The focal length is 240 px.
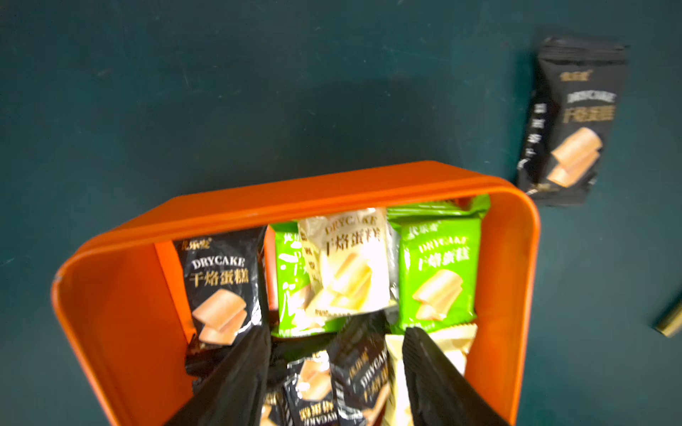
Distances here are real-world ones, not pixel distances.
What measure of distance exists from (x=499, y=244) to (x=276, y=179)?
0.381 feet

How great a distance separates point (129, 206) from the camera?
129mm

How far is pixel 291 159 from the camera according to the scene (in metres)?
0.131

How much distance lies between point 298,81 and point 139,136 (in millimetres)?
85

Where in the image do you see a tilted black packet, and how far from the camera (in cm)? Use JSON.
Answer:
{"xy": [358, 368], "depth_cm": 13.0}

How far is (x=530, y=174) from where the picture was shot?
0.137 meters

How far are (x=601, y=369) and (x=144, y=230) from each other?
13.38 inches

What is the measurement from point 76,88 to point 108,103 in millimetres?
14

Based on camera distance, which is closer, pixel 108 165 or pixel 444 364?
pixel 444 364

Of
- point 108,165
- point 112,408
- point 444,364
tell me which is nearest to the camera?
point 444,364

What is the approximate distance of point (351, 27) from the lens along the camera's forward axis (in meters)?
0.117

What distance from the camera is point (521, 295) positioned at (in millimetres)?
103

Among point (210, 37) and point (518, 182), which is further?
point (518, 182)

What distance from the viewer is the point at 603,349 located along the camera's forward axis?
0.645 feet

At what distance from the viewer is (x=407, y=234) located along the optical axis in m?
0.118

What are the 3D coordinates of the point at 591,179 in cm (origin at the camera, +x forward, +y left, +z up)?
(13.6, -14.6, 1.5)

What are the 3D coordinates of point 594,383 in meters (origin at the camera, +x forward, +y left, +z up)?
(0.207, -0.224, -0.144)

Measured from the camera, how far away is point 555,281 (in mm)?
171
